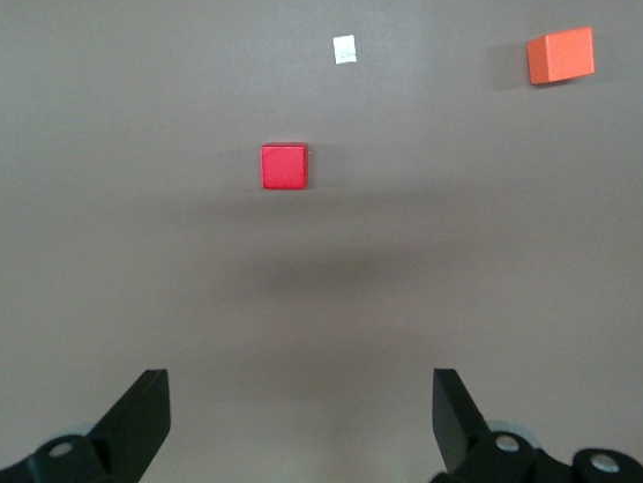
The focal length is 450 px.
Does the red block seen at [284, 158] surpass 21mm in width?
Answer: yes
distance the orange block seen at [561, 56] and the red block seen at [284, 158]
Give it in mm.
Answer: ~317mm
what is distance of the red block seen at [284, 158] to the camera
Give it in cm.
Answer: It's about 49.7cm away.
